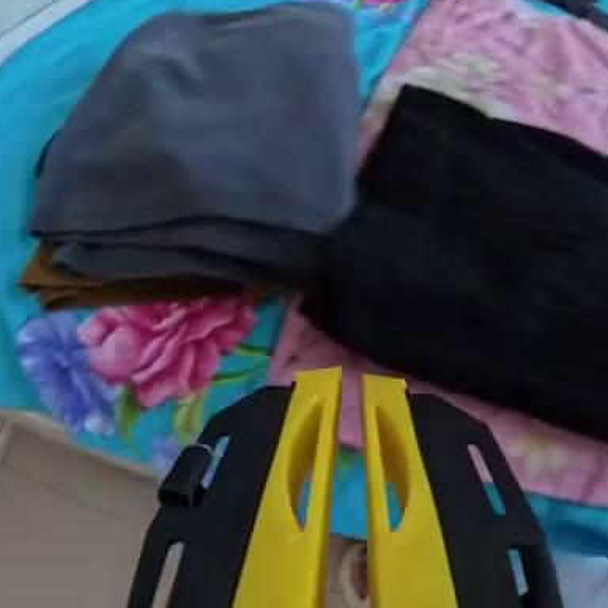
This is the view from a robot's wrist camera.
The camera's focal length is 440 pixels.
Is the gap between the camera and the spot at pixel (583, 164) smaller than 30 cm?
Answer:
no
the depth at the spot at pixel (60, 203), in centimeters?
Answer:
36.3 cm
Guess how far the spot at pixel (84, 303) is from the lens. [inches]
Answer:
13.8 in
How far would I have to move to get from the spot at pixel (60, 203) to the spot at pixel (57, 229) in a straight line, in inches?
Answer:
1.0 in
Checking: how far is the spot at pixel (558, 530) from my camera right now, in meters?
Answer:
0.279 m
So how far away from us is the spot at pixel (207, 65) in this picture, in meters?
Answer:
0.394 m
